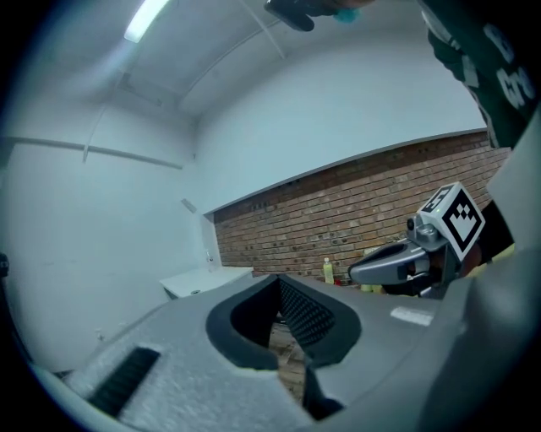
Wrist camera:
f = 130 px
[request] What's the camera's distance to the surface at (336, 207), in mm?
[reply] About 936 mm from the camera.
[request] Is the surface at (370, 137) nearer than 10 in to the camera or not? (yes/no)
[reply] No
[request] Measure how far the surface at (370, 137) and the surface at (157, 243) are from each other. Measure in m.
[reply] The distance is about 2.100 m.
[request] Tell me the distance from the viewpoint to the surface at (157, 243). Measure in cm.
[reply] 104.2 cm.
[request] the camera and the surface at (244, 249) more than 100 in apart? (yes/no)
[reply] No
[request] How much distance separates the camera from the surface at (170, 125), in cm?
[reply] That's 128.3 cm.
